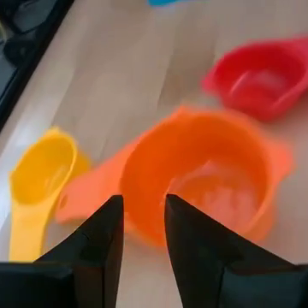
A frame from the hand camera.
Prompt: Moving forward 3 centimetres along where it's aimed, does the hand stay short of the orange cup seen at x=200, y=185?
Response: Yes

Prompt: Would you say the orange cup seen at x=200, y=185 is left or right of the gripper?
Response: right

